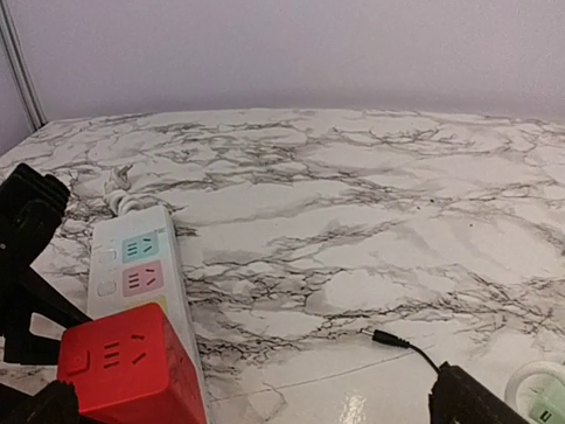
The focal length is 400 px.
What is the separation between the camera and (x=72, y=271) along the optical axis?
36.3 cm

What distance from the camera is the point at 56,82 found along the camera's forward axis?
2.483ft

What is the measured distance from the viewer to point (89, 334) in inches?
7.17

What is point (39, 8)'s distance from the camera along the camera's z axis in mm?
657

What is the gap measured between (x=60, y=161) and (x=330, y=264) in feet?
1.628

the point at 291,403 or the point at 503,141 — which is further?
the point at 503,141

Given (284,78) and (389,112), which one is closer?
(389,112)

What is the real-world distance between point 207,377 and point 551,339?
25.1cm

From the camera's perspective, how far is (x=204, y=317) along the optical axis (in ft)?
1.003

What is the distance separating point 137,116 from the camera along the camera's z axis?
0.711 m

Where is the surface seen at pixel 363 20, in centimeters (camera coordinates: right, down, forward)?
(12.5, -28.1, 54.4)

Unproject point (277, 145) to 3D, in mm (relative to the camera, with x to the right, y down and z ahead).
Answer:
(-7, -88, 531)

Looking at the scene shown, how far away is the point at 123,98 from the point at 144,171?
0.307m

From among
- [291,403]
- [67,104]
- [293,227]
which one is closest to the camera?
[291,403]

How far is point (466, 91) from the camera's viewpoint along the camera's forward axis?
55.9cm

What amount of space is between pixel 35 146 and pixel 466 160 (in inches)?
29.24

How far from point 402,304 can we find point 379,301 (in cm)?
1.7

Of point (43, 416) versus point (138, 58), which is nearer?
point (43, 416)

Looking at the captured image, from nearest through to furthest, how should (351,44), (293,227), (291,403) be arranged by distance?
(291,403) < (293,227) < (351,44)

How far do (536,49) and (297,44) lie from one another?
14.70 inches

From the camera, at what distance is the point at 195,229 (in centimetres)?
40.1

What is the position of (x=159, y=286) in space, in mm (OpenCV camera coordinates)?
(-92, 57, 291)

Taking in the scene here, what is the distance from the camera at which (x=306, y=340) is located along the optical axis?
278 mm
